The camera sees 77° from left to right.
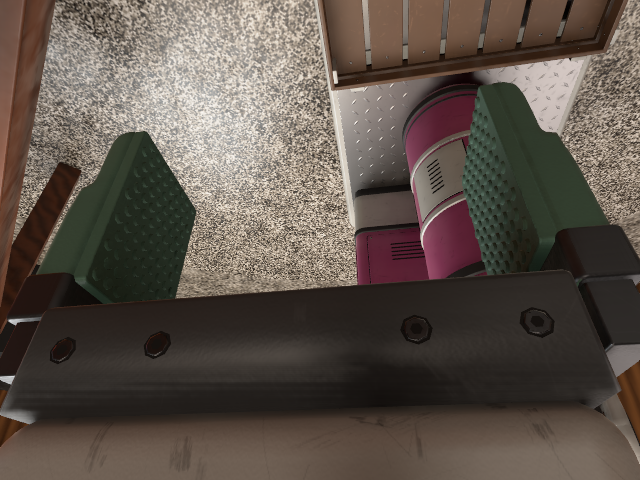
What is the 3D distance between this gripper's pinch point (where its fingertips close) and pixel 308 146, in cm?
121.3

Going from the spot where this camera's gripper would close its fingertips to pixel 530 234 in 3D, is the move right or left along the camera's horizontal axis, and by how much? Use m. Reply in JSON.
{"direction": "right", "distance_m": 0.044}

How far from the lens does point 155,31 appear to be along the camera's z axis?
1.013 m

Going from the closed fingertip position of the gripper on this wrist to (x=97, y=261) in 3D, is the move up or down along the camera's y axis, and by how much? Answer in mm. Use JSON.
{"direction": "down", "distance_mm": 31}

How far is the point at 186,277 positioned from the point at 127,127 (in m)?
0.898

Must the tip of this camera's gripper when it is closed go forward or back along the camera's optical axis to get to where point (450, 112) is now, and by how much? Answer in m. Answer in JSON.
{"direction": "forward", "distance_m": 0.659}

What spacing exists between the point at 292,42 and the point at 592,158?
1057 millimetres

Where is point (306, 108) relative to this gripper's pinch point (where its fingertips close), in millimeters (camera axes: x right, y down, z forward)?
(-38, -364, 1064)

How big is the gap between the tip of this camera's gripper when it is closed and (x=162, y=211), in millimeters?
50

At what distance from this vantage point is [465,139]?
0.733 metres

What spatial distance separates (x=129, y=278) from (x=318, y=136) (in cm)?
122.1

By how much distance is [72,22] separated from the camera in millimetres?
997

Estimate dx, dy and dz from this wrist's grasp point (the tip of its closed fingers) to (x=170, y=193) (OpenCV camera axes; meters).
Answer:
(-0.047, 0.011, 0.002)

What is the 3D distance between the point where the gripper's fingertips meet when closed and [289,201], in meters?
1.403

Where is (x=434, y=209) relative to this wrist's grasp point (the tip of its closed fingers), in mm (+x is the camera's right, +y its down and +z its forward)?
(203, -27, 578)

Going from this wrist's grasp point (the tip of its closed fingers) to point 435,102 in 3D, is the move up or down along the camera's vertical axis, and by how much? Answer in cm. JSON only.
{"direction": "up", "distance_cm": 25.6}

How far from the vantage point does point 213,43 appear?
1037mm

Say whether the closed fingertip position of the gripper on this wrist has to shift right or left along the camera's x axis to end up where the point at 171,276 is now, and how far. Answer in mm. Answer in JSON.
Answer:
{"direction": "left", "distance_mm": 45}

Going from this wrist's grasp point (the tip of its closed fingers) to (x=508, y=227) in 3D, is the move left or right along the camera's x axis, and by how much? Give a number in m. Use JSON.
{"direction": "right", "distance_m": 0.045}

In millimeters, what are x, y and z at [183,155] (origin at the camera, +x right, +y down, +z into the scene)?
(-456, -282, 1342)
